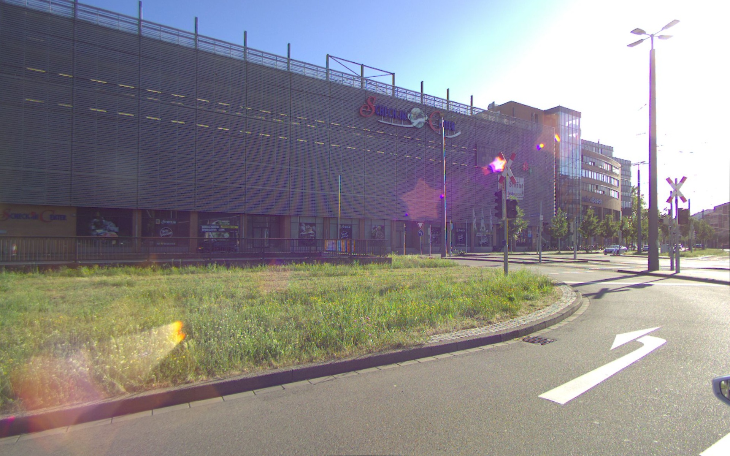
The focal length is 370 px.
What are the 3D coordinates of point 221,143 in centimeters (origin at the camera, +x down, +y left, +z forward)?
(-955, 1654, 4238)

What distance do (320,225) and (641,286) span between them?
40.2m

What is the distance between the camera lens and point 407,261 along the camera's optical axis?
21878 millimetres

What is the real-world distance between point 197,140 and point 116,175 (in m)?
8.48

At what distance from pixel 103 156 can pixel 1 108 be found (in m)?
8.13

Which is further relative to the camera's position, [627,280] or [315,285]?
[627,280]

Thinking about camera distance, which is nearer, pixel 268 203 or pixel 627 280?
pixel 627 280

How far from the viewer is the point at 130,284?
1055 cm

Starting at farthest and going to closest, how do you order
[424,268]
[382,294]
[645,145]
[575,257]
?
[575,257]
[645,145]
[424,268]
[382,294]

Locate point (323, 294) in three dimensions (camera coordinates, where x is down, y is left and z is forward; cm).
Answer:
(144, 104, 884)

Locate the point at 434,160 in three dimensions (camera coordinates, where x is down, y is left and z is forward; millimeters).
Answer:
(-10522, -10290, 58337)

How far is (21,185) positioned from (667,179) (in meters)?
48.4

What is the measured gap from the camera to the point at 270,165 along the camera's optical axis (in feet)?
150

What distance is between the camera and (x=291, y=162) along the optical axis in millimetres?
47100

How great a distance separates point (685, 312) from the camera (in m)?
8.01

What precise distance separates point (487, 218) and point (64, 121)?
55929 mm

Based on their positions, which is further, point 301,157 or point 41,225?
point 301,157

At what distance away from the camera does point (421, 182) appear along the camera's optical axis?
57556 mm

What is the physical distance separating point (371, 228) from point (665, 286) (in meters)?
42.4

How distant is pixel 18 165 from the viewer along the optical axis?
33647 mm

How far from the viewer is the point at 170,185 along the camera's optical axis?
39.7 metres

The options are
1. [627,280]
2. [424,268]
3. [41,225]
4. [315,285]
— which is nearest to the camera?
[315,285]

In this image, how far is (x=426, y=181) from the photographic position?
189 ft
